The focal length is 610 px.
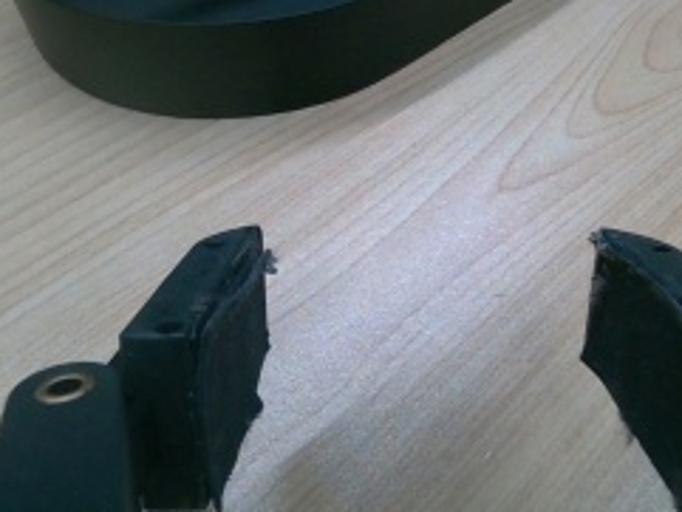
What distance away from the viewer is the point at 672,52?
0.634 ft

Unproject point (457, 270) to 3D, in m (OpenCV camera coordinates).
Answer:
(0.028, 0.003, 0.145)

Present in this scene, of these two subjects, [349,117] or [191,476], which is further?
[349,117]

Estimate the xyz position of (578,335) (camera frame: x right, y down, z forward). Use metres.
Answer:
(0.052, 0.017, 0.133)

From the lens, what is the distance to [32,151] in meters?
0.17

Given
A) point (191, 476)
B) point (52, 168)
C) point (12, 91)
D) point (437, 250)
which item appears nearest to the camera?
point (191, 476)

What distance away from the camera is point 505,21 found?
206 mm

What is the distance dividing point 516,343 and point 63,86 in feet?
0.51

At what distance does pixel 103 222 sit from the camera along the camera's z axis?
157 mm

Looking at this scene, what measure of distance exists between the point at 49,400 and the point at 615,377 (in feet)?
0.25

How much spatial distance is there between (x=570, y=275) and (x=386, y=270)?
43 millimetres

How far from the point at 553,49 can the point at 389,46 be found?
5.7 centimetres

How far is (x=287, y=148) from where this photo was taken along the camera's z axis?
17.1cm

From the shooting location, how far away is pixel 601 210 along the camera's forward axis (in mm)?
154

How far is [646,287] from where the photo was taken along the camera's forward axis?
3.15 inches

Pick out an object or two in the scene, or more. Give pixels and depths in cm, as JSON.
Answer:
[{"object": "tray", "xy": [239, 60], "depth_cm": 16.5}]

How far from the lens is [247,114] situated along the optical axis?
0.586ft

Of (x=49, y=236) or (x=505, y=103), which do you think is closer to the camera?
(x=49, y=236)
